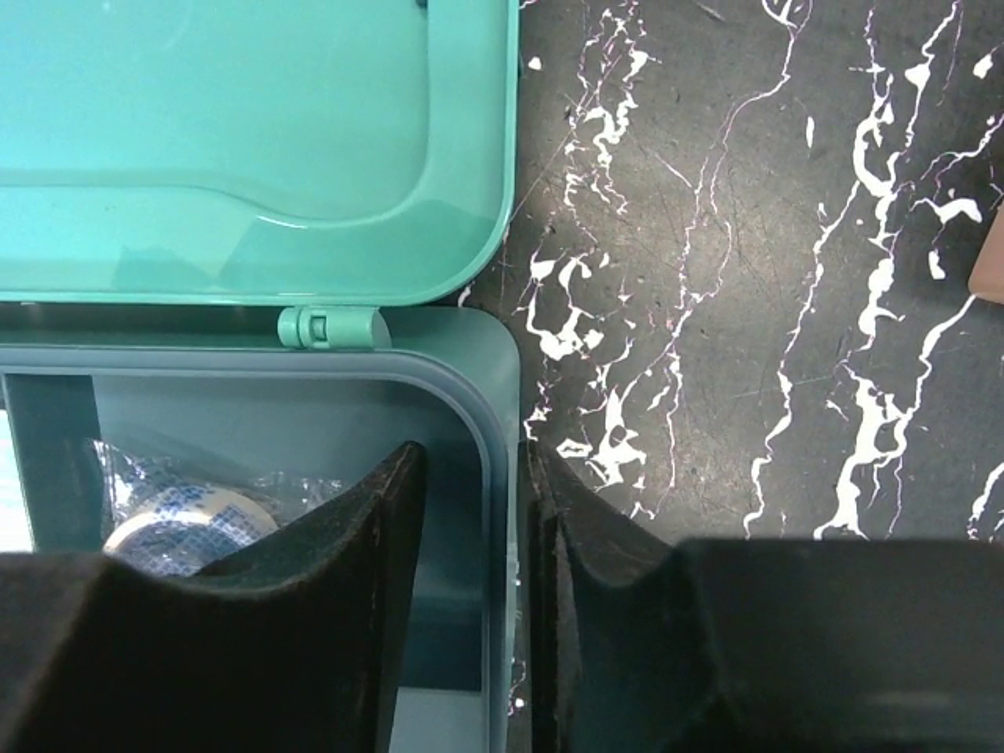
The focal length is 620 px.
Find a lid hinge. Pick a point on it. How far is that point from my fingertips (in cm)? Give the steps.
Where the fingertips would meet: at (469, 452), depth ≈ 14.9 cm
Lid hinge: at (333, 328), depth ≈ 11.9 cm
Ahead = object depth - fingertip depth = 11.9 - 14.9 = -3.0 cm
Right of the fingertips ≈ -2.5 cm
Down from the fingertips ≈ -2.7 cm
Total distance = sqrt(ahead^2 + right^2 + down^2) = sqrt((-3.0)^2 + (-2.5)^2 + (-2.7)^2) = 4.7 cm
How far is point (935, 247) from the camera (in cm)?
22.7
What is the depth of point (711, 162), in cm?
22.7
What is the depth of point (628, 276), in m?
0.238
